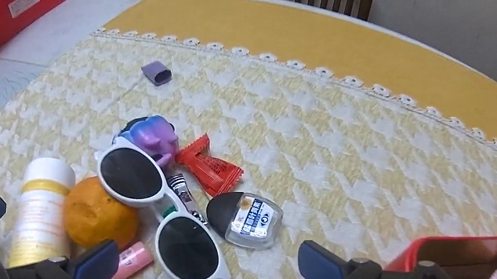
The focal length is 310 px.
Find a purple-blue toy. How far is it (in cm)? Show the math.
Pixel: (151, 135)
Edges: (126, 123), (178, 151)
Apparent size = sqrt((178 - 126)^2 + (151 - 123)^2) = 59 px
Physical size ≈ 4.5 cm
Depth = focal length * physical size / apparent size = 310 * 4.5 / 59 = 23.6 cm
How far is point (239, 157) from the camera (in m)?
0.26
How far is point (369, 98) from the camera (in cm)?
29.4
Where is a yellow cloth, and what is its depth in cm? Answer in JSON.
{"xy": [339, 147], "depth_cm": 25.6}
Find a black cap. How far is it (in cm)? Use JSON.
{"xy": [223, 212], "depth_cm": 21.2}
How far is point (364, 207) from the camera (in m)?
0.22
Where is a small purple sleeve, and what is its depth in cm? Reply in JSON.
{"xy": [156, 72], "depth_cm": 31.8}
